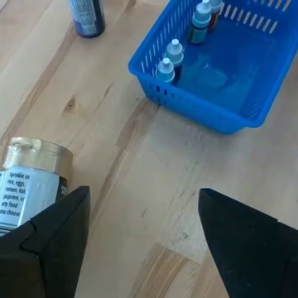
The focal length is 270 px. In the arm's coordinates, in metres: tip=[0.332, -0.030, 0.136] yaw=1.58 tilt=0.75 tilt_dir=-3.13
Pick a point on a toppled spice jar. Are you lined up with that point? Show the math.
Toppled spice jar: pixel (23, 192)
Spot straight below the gripper: (134, 233)
Error right in the image ≈ -0.080 m
Error up in the image ≈ 0.023 m
Image right, in the arm's axes = (cos(yaw), sin(yaw)) = (cos(1.58), sin(1.58)) = (-0.009, 1.000)
Image up, in the arm's axes = (-sin(yaw), cos(yaw)) = (-1.000, -0.009)
Move = error right × image right + error up × image up = -0.080 × (-0.009, 1.000) + 0.023 × (-1.000, -0.009) = (-0.022, -0.080) m
Target = tip + move = (0.332, -0.030) + (-0.022, -0.080) = (0.310, -0.110) m
Distance to move = √((-0.022)² + (-0.080)²) = 0.083 m
Lined up (within 0.02 m)? 0.083 ≥ 0.02, so no
